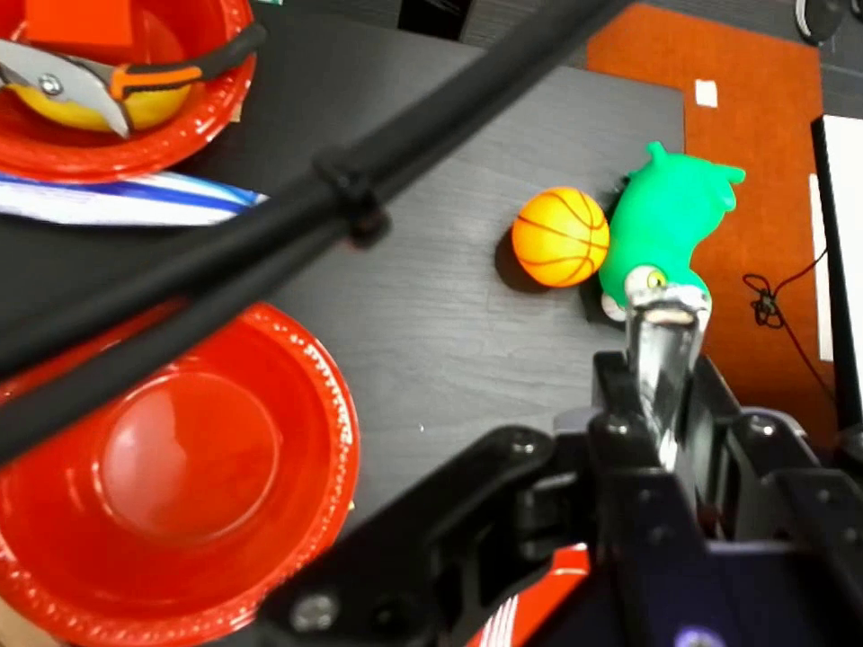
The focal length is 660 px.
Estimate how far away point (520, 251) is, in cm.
42.0
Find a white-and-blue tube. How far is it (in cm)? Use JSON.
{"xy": [120, 199], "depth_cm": 35.2}
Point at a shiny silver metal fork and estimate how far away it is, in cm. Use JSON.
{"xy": [660, 359], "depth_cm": 15.2}
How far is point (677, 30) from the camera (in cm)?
156.1
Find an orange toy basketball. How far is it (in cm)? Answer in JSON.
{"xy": [560, 236], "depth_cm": 40.6}
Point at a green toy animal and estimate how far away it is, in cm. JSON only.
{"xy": [668, 210], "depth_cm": 43.9}
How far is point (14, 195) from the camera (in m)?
0.341
